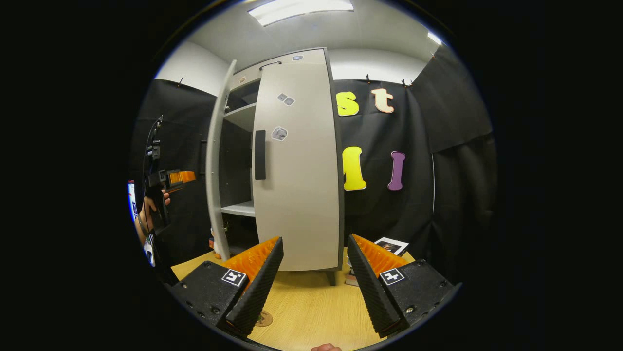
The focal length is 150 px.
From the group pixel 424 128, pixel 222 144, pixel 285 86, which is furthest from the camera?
pixel 424 128

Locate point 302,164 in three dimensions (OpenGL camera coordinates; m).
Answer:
(-0.022, 0.063, -0.361)

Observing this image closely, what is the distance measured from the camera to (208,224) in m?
0.808

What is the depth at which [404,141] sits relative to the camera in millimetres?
801

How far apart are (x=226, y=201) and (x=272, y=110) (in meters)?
0.497

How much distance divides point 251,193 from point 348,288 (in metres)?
0.757

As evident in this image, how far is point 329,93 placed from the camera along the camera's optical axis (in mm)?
350

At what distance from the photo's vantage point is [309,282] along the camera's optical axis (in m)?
0.459

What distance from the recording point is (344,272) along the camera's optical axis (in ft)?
1.673

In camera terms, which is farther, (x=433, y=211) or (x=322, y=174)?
(x=433, y=211)

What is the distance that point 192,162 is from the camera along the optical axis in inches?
27.43

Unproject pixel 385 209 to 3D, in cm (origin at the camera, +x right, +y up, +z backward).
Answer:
(48.1, -16.8, -86.9)

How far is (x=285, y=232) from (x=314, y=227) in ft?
0.253

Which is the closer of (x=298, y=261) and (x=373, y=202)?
(x=298, y=261)

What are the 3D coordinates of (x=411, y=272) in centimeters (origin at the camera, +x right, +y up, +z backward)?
(6.6, -6.3, -6.0)

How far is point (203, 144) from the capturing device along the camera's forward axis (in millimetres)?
752

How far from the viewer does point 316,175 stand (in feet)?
1.190

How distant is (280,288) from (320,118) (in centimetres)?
65.5

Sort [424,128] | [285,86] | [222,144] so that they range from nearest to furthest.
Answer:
1. [285,86]
2. [222,144]
3. [424,128]

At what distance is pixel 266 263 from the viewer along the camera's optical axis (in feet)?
0.316

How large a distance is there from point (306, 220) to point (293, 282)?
350mm

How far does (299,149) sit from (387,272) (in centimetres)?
34.6

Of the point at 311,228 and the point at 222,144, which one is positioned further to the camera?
the point at 222,144
